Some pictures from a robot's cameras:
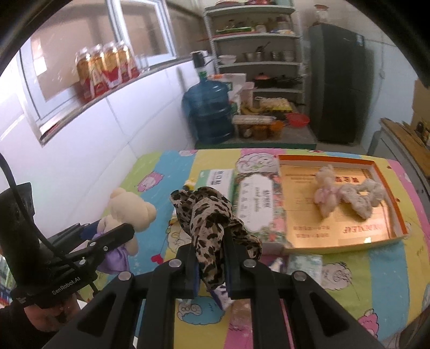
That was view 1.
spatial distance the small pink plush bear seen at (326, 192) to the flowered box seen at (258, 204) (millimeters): 130
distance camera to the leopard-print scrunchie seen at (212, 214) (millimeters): 90
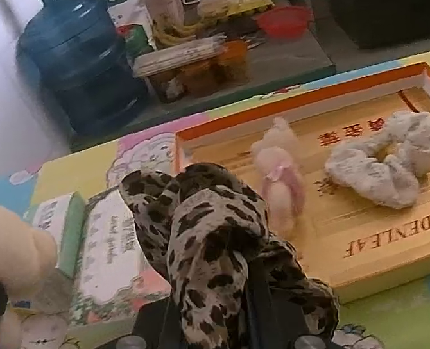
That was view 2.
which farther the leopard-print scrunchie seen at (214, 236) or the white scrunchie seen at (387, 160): white scrunchie
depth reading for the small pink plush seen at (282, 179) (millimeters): 298
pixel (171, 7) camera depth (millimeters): 1401
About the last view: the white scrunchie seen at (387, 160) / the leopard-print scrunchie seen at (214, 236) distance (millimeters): 259
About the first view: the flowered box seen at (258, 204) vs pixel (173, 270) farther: flowered box seen at (258, 204)
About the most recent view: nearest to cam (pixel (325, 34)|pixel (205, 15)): pixel (205, 15)
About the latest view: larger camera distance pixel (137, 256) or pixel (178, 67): pixel (178, 67)
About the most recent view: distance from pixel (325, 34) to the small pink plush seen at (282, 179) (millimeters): 2143
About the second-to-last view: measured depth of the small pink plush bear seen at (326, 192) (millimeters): 238
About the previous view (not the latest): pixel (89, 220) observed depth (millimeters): 360
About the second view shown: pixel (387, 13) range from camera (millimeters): 1796
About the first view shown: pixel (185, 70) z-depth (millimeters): 884
